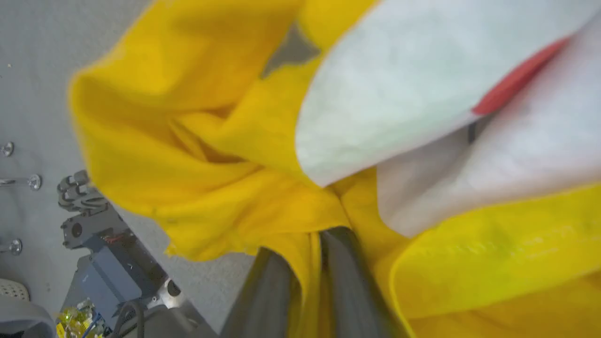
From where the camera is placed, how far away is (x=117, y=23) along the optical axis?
126 millimetres

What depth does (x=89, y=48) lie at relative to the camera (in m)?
0.132

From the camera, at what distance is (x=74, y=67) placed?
5.37 inches

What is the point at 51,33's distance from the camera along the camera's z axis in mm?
142

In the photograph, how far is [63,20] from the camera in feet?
0.457

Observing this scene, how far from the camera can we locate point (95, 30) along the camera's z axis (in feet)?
0.428
